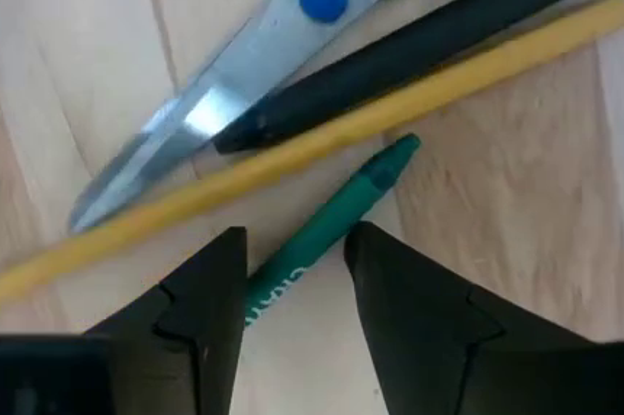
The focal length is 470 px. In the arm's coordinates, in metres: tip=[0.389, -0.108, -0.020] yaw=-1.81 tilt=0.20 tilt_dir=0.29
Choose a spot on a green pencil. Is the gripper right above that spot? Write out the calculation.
Green pencil: pixel (333, 228)
Spot straight below the gripper: (304, 249)
Offset right in the image: about 0.006 m
Offset up in the image: about 0.011 m
Image right, in the arm's axes = (cos(yaw), sin(yaw)) = (cos(-1.81), sin(-1.81)) = (-0.237, -0.972)
Image up, in the arm's axes = (-sin(yaw), cos(yaw)) = (0.972, -0.237)
Move = offset right * image right + offset up * image up = 0.006 * (-0.237, -0.972) + 0.011 * (0.972, -0.237) = (0.009, -0.008) m
New position = tip + move = (0.389, -0.108) + (0.009, -0.008) = (0.398, -0.116) m
Distance to move = sqrt(0.009^2 + (-0.008)^2) = 0.012 m
Lined up (within 0.02 m)? 0.012 < 0.02, so yes
